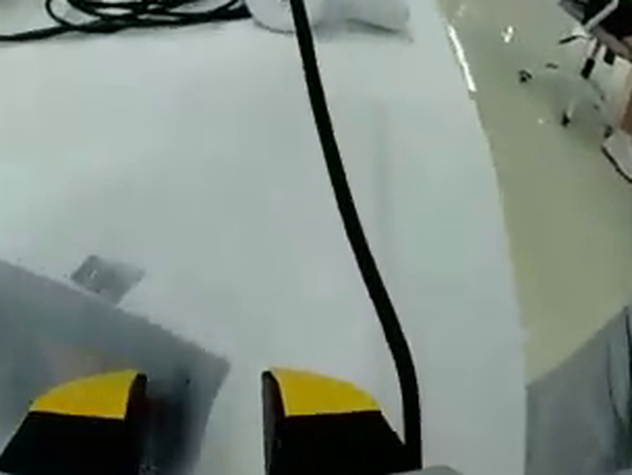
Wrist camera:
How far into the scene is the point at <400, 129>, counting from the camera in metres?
About 0.254 metres.

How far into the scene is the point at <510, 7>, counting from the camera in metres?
About 2.816 metres.

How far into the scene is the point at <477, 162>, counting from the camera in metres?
About 0.248 metres.

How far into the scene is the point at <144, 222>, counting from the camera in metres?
About 0.180 metres.

